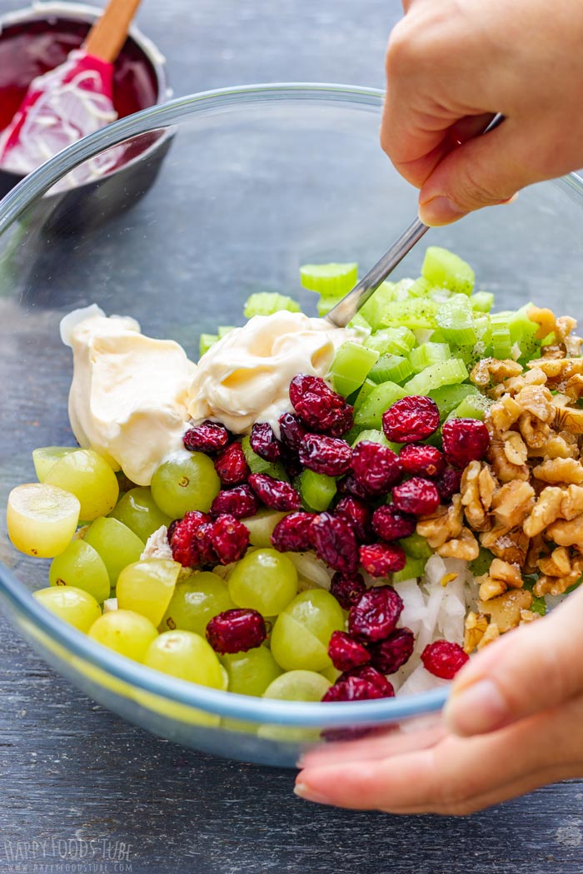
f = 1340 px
Q: check: width of the white mayonnaise dollop at pixel <126, 390> < 0.7 inches?
A) No
B) Yes
A: A
Q: Can u tell how long the halved green grape at pixel <186, 659> is
Roughly is fine.
A: 1 inch
Q: What's the distance between the diced celery piece at pixel <437, 377> and the metal spoon at pixel <385, 265>?
A) 2 inches
B) 1 inch
C) 3 inches
A: A
Q: Of the halved green grape at pixel <186, 659> and the white mayonnaise dollop at pixel <126, 390>, which is a longer way from the camera?
A) the halved green grape
B) the white mayonnaise dollop
A: B
